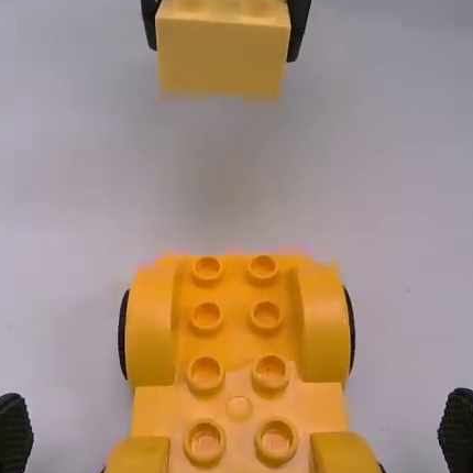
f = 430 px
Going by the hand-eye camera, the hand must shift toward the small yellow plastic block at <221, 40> up.
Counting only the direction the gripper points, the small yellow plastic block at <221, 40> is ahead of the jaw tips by 0.045 metres.
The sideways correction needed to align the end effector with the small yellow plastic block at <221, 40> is 0.004 metres to the left.
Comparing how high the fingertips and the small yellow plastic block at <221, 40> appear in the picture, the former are lower.
